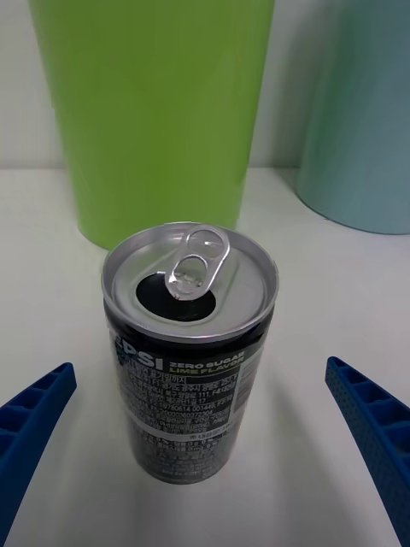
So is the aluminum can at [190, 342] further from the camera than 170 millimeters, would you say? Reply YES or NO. NO
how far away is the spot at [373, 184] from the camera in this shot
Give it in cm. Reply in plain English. The z-distance from the camera to the spot at [373, 184] is 29.5 centimeters.
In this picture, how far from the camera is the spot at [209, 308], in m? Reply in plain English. In this image, the depth of the spot at [209, 308] is roughly 0.091 meters.
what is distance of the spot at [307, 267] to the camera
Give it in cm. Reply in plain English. The range from the camera to the spot at [307, 267] is 27.4 centimeters.
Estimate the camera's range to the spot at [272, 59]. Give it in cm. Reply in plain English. The camera sees the spot at [272, 59] at a depth of 34.9 centimeters.
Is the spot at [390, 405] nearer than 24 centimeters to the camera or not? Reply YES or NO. YES
